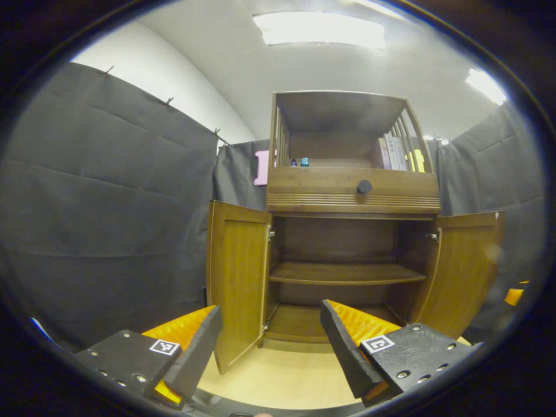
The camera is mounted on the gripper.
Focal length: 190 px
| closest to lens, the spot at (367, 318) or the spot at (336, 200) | The spot at (367, 318) |
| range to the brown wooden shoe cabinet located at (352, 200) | 263 millimetres |
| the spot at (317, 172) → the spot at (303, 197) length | 50 millimetres |
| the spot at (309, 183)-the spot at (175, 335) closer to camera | The spot at (175, 335) |
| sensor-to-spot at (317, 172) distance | 277 millimetres |
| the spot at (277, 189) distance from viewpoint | 286 millimetres |
